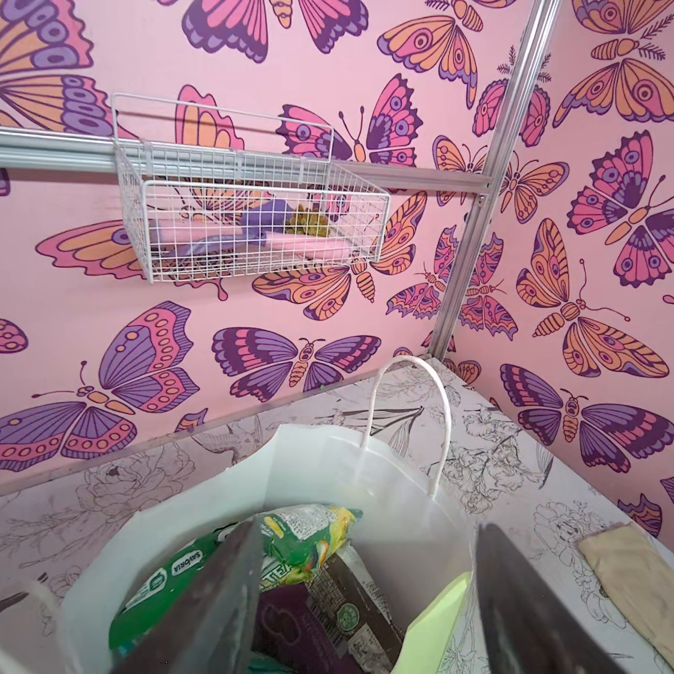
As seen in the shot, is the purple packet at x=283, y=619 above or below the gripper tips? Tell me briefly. In the shot, the purple packet at x=283, y=619 is below the gripper tips.
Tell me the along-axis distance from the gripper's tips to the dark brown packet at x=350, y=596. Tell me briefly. 0.111 meters from the fingertips.
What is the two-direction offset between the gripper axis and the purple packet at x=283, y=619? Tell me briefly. It needs 0.072 meters left and 0.252 meters down.
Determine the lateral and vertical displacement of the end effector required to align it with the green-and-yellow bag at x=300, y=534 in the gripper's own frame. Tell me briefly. You'd move 0.049 meters left and 0.151 meters down.
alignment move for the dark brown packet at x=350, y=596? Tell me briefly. The move is 0.016 meters left and 0.216 meters down.
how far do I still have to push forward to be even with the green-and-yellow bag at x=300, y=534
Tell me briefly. Approx. 0.113 meters.
